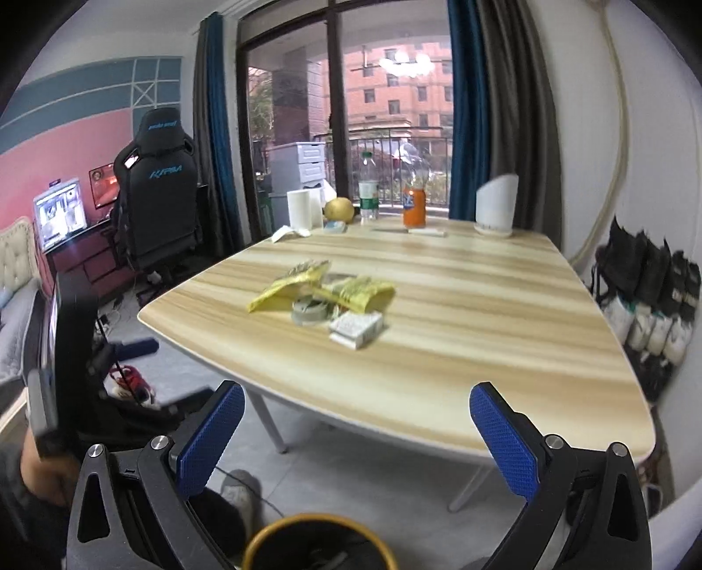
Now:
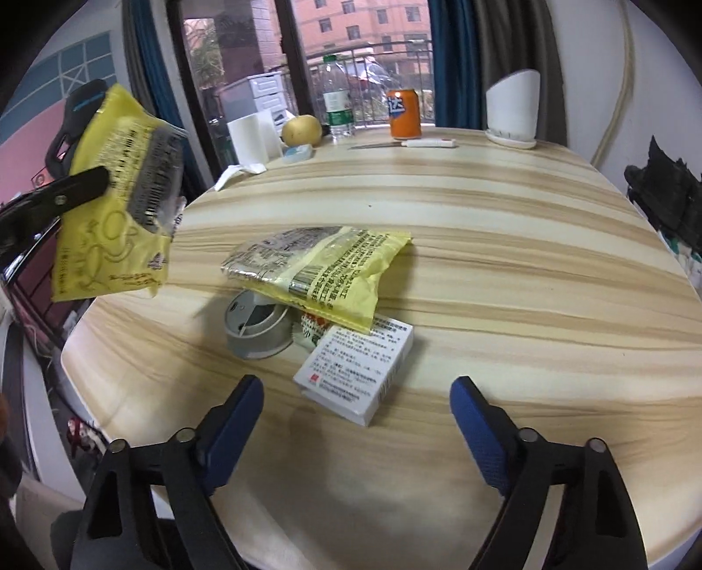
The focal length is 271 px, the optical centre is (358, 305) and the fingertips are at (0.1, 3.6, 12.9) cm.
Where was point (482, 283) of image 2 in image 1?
[429, 309]
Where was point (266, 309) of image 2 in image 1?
[317, 302]
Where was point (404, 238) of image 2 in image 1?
[391, 286]
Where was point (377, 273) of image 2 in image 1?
[371, 293]
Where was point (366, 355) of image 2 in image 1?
[360, 321]
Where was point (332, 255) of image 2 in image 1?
[351, 283]
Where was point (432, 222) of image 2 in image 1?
[412, 281]
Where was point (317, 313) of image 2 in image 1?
[342, 303]
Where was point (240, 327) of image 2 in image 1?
[302, 308]
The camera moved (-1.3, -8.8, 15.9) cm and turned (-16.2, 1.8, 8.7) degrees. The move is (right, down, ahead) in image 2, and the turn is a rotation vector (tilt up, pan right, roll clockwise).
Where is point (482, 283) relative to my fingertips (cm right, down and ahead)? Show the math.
Match in image 1: (429, 309)
Lens distortion: too large to triangulate
Estimated depth ≈ 17.2 cm
Right of the camera ≈ 8.5 cm
Down from the camera ≈ -1.5 cm
Offset = (right, down, depth) - fingertips = (8.5, -1.5, 17.2) - (0.1, 3.6, 12.9) = (8.4, -5.1, 4.3) cm
Between the fingers? no
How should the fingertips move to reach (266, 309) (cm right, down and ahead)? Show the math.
Match in image 1: (317, 302)
Lens distortion: small
With the camera's turn undone = (317, 302) rotated by (16.2, -1.8, -8.7) degrees = (300, 230)
Shift in y = 230 - 309 = -79 px
Pixels from centre = 230 - 305 = -75 px
Depth = (focal length * move down - pixels from centre * move ahead) / shift = (271 * (-8.8) - (-75) * 15.9) / (-79) = (-2384.8 - (-1192.5)) / (-79) = -1192.3 / (-79) = 15.1 cm
Right of the camera ≈ -5.3 cm
Down from the camera ≈ 0.2 cm
Offset = (right, down, depth) - fingertips = (-5.3, 0.2, 15.1) - (0.1, 3.6, 12.9) = (-5.4, -3.4, 2.2) cm
Between the fingers? no
